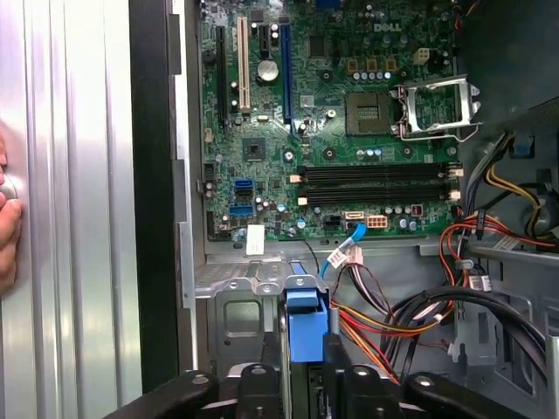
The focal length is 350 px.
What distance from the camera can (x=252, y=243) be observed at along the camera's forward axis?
273 millimetres

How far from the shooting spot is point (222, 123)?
336 mm

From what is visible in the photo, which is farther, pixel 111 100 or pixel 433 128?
pixel 111 100

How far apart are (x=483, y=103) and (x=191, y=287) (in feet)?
0.979

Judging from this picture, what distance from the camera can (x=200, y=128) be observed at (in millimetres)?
336

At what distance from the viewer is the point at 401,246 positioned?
348 millimetres

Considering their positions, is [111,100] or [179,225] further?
[111,100]

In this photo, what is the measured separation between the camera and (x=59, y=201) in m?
0.351

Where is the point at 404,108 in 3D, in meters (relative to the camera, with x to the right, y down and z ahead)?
(0.121, -0.102, 0.332)

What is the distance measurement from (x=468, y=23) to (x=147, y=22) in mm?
300

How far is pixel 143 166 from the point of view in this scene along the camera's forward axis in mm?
174

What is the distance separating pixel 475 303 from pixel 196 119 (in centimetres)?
28.9

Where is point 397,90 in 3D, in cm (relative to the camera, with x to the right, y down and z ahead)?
(11.6, -12.2, 33.7)

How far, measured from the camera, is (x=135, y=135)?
17.4cm

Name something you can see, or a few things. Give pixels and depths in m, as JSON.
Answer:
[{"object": "blue-framed disk", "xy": [307, 319], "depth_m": 0.191}, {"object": "counter", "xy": [79, 174], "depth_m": 0.351}, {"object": "motherboard", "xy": [331, 113], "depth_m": 0.336}]

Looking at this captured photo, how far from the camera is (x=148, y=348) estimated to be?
0.567 ft

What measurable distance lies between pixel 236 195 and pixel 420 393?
252 millimetres
